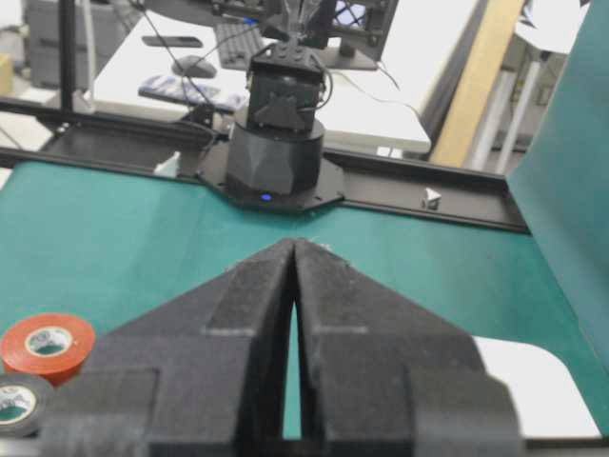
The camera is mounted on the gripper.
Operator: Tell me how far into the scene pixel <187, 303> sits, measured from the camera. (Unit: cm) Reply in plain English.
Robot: Looking through the camera, pixel <187, 303> is about 10.4 cm away.
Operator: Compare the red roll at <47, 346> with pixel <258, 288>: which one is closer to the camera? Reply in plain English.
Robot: Weighing the red roll at <47, 346> against pixel <258, 288> for camera distance, the nearer is pixel <258, 288>.
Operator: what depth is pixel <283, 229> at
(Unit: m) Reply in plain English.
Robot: The distance between the lens and pixel <283, 229> is 0.729 m.
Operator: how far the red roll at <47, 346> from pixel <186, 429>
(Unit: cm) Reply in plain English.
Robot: The Euclidean distance from the red roll at <47, 346> to pixel <186, 429> measures 47.4 cm.
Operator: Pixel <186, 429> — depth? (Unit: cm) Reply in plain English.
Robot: The range from the camera to pixel <186, 429> is 7.7 cm.
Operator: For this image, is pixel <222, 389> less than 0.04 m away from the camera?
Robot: Nope
